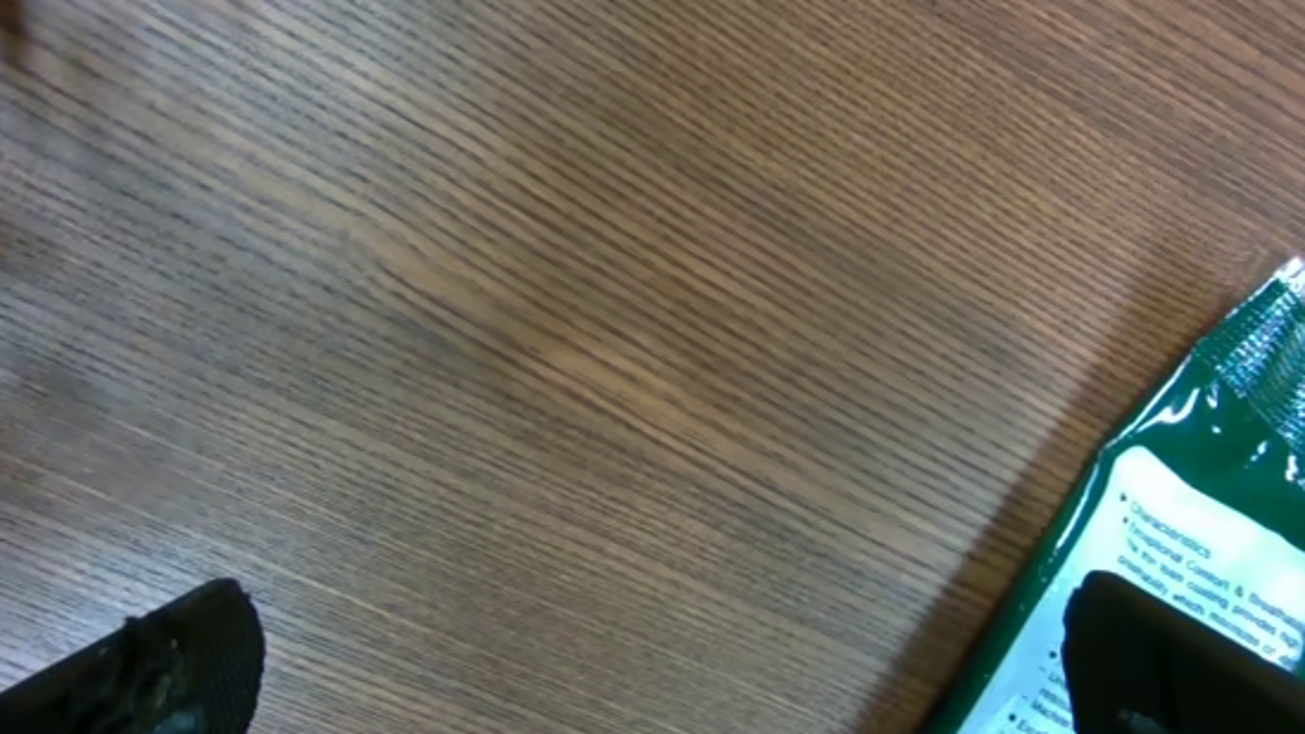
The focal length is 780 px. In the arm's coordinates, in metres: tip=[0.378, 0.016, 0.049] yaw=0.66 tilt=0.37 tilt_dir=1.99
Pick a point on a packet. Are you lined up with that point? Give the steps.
Packet: at (1244, 502)
Going straight down, the gripper lands at: (630, 487)
Error right in the picture ≈ 0.136 m
Error up in the picture ≈ -0.006 m
Picture right, in the arm's axes = (cos(yaw), sin(yaw)) = (cos(0.66), sin(0.66)) = (0.790, 0.613)
Picture up, in the arm's axes = (-sin(yaw), cos(yaw)) = (-0.613, 0.790)
Move = error right · picture right + error up · picture up = 0.136 · (0.790, 0.613) + (-0.006) · (-0.613, 0.790) = (0.111, 0.079) m
Target = tip + move = (0.378, 0.016) + (0.111, 0.079) = (0.489, 0.095) m
Distance to move = √(0.111² + 0.079²) = 0.136 m
Lined up (within 0.02 m)? 0.136 ≥ 0.02, so no
